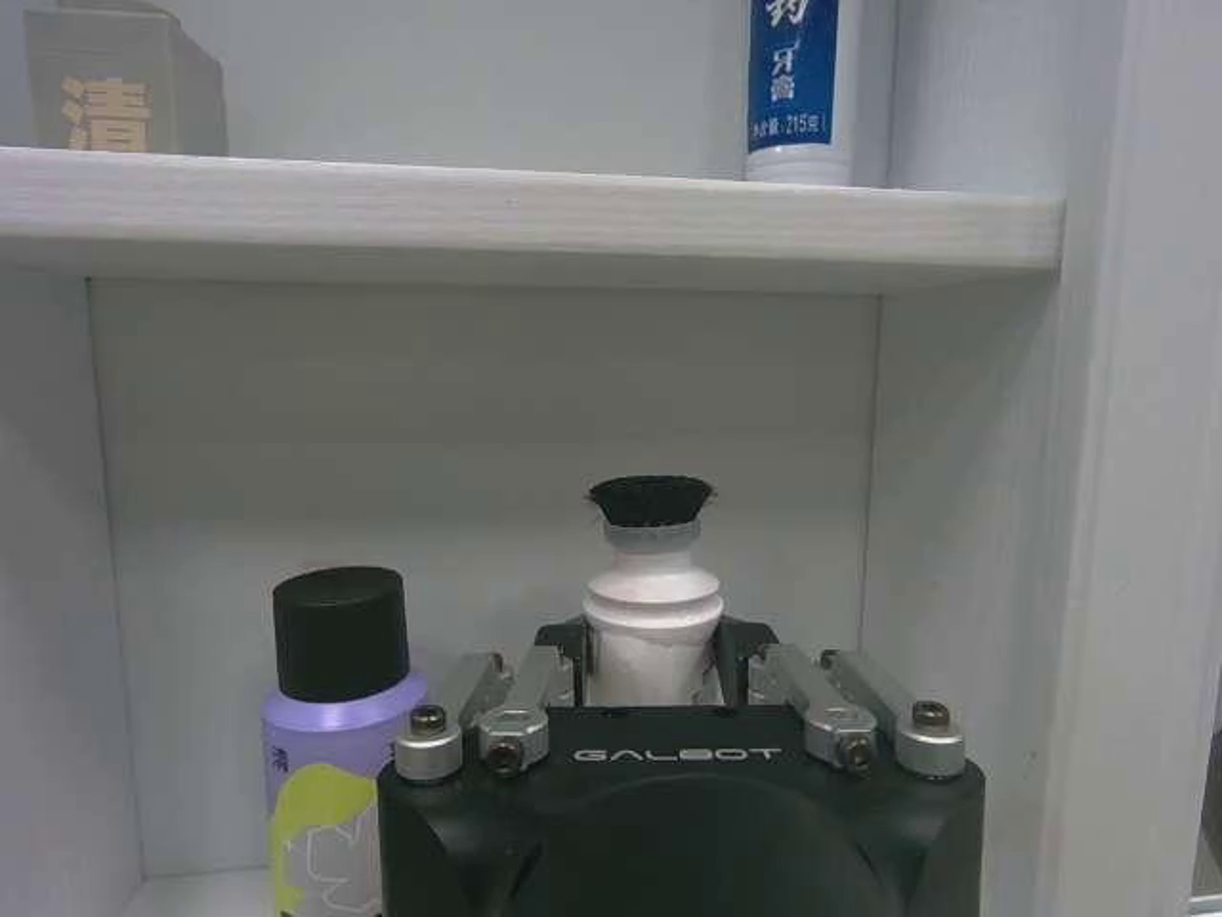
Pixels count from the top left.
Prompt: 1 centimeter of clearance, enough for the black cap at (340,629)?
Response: nope

